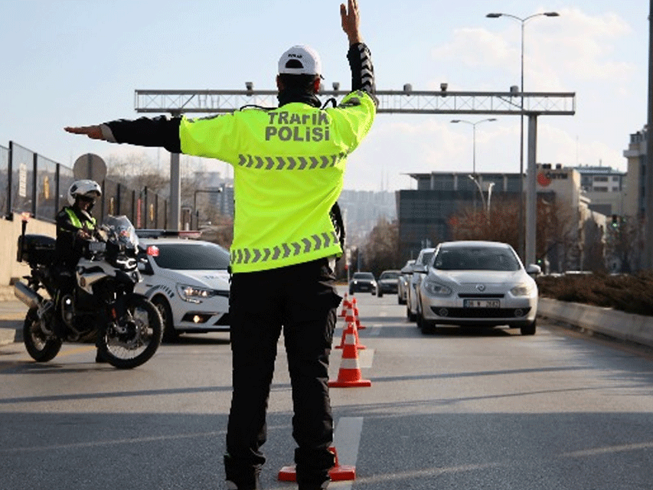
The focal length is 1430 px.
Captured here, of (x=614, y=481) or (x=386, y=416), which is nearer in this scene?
(x=614, y=481)

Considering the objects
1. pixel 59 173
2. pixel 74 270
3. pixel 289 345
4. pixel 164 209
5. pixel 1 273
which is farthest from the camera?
pixel 164 209

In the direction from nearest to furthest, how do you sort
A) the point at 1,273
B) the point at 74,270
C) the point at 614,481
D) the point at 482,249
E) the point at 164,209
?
the point at 614,481 < the point at 74,270 < the point at 482,249 < the point at 1,273 < the point at 164,209

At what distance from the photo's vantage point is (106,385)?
12.1m

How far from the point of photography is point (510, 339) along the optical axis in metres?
21.5

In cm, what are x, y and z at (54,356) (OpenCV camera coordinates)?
(-276, 113, 1456)

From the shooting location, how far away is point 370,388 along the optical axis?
12237mm

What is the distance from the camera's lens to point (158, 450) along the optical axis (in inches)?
321

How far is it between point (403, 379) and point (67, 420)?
445cm

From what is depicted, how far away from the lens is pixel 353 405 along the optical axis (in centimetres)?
1077

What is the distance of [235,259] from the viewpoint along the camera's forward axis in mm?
6072

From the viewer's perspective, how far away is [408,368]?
48.3 feet

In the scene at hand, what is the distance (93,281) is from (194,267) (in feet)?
20.2

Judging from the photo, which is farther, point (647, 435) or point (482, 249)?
point (482, 249)

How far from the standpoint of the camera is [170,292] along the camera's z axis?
1861cm

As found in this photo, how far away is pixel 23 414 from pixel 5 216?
24.4m

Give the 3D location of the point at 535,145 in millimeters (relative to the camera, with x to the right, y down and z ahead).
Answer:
(8193, -3887, 56234)

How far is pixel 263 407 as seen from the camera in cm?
609

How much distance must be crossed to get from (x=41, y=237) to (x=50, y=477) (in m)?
7.06

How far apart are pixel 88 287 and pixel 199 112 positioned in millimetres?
41310

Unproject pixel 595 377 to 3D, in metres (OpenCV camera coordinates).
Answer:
(2.58, 1.28, 13.80)

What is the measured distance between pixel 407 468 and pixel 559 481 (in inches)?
32.0

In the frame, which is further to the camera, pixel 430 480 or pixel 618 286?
pixel 618 286
